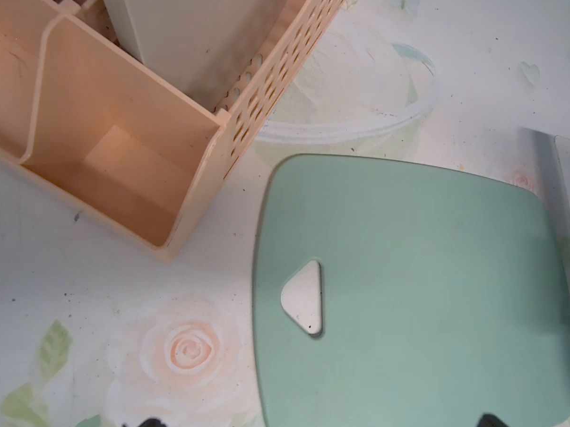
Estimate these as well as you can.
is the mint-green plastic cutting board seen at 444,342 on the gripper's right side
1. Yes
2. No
1

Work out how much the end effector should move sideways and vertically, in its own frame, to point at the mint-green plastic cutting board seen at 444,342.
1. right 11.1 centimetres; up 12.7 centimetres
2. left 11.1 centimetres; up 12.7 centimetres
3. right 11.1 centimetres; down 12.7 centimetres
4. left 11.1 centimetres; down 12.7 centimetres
3

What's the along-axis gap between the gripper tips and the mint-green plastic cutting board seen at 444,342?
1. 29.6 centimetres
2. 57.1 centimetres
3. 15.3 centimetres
3

